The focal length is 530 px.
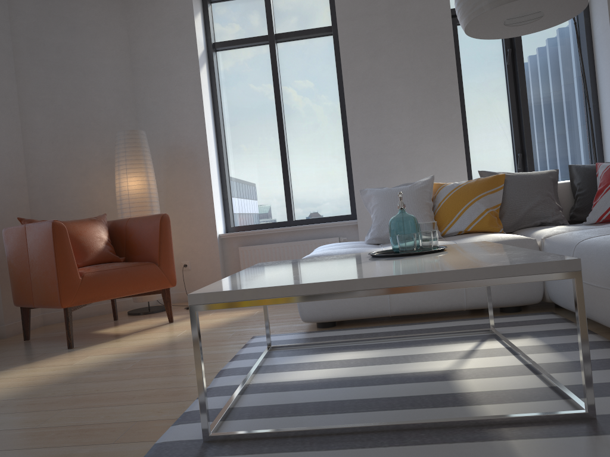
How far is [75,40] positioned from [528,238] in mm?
4064

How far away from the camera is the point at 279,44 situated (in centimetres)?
527

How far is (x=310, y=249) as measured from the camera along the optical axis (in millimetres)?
4851

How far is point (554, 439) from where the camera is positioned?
132cm

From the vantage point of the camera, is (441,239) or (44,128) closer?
(441,239)

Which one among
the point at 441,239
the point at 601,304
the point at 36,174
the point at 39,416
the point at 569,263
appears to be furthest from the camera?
the point at 36,174

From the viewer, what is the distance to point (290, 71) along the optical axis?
17.3ft

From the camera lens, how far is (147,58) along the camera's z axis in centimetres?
493

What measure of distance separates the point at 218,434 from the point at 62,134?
12.4ft

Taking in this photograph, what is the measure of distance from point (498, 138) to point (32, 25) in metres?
4.28

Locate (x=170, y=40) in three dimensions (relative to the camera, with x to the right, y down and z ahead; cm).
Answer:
(-125, -175, 491)

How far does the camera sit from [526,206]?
3.45 m

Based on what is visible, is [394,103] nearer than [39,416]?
No

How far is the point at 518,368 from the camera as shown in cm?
191

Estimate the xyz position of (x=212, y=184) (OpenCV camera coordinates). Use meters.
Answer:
(-0.86, -0.41, 4.93)

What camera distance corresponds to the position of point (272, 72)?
5.16 meters

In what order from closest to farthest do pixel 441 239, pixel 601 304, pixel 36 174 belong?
pixel 601 304, pixel 441 239, pixel 36 174

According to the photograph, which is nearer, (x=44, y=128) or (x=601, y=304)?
(x=601, y=304)

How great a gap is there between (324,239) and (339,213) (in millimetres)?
501

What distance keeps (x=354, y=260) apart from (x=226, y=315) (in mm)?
1982

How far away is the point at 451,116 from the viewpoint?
15.3 ft

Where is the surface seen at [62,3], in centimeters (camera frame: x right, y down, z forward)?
(-211, -196, 460)

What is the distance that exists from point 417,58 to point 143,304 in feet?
10.9
